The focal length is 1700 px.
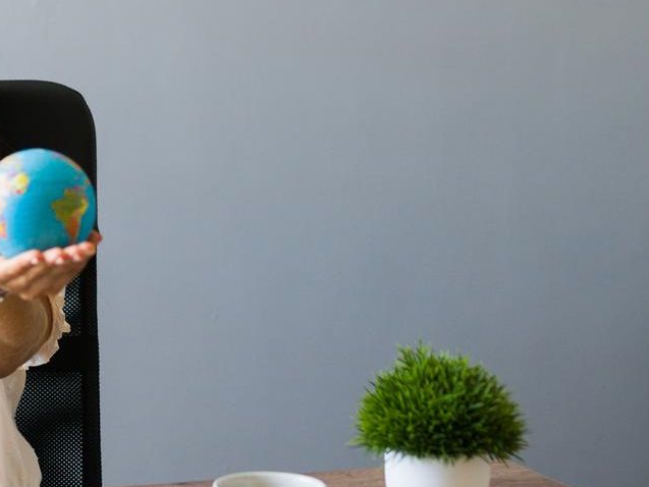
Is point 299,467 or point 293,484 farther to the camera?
point 299,467

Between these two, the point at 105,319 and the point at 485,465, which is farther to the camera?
the point at 105,319

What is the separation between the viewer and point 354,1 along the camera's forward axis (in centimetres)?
325

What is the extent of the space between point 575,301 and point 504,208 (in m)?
0.26

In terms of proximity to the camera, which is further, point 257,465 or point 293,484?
point 257,465

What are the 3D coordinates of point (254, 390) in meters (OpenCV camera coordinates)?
(-0.13, 0.28, 3.23)

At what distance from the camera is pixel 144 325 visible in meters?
3.13

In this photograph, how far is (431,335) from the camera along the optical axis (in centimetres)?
339

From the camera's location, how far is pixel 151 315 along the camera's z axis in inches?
123

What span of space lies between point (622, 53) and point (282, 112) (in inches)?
29.4

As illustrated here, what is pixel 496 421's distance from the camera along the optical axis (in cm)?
151

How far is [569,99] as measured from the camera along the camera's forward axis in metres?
3.47

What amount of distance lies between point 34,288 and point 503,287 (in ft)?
6.62

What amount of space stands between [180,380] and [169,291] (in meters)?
0.17

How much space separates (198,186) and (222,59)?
24 centimetres

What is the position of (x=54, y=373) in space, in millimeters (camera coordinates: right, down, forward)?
(-321, 155, 2005)

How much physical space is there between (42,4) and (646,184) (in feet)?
4.33

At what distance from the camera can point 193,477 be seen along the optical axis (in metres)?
3.19

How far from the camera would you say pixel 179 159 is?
313 centimetres

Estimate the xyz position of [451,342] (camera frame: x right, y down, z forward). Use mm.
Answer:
(248, 197, 3413)

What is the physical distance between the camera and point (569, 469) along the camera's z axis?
11.7 feet
